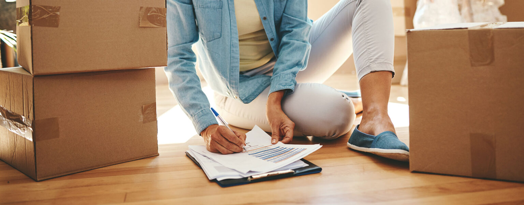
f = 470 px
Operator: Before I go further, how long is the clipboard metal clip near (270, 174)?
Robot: 0.104 m
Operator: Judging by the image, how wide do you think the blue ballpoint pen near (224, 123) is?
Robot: 0.010 m
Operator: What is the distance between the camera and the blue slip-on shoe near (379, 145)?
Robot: 1.124 m
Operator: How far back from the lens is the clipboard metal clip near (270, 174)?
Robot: 1.032 m
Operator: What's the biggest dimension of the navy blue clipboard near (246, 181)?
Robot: 0.308 m
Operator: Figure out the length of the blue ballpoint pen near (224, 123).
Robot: 0.156 m
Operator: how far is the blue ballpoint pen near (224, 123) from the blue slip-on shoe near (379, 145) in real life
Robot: 0.422 m
